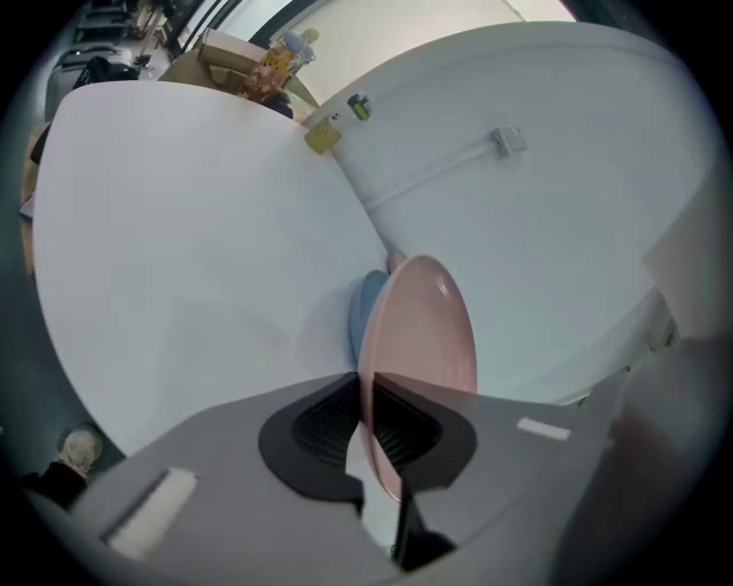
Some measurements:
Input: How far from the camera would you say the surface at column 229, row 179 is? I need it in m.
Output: 0.149 m or so.
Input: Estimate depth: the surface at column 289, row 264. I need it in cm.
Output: It's about 19.5 cm away.
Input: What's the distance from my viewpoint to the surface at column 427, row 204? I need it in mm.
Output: 489 mm.
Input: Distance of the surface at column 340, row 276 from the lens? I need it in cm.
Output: Looks like 27.9 cm.
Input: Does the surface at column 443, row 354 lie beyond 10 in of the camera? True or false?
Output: False.
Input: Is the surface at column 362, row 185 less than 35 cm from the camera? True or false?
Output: False.
